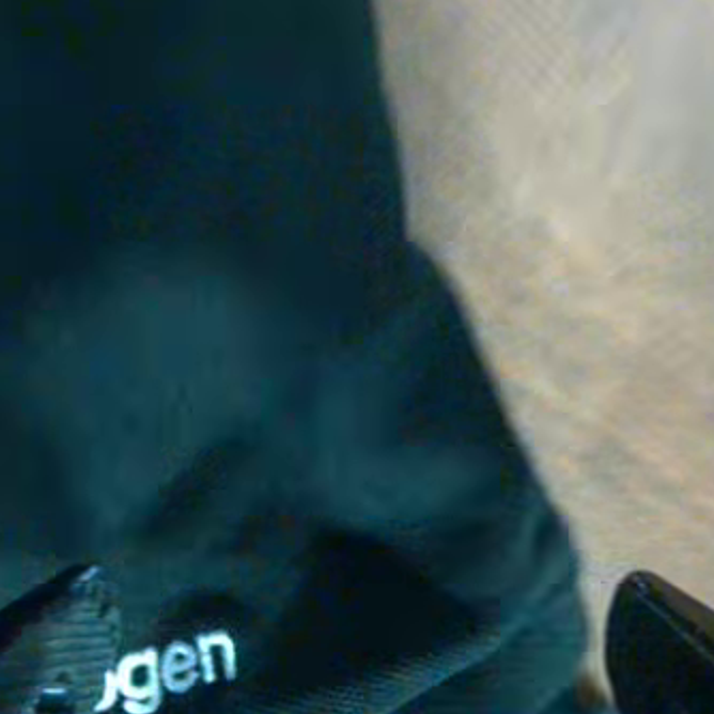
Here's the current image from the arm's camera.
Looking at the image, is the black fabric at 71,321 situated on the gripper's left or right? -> Left.
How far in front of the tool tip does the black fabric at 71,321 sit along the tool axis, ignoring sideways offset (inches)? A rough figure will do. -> Approximately 1 in.
